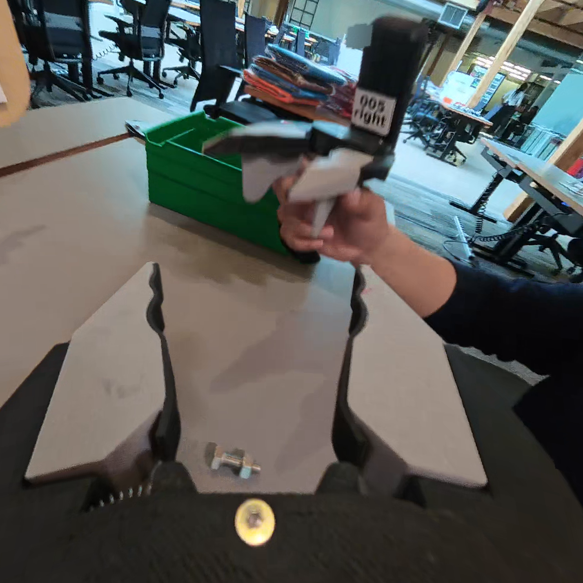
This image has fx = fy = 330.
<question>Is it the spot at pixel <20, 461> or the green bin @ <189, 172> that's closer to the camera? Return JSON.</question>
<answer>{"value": "spot at pixel <20, 461>"}</answer>
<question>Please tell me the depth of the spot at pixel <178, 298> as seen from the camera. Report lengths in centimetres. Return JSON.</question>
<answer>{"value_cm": 35.5}</answer>
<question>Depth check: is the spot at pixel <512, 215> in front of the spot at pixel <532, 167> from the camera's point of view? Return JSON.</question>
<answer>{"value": false}</answer>
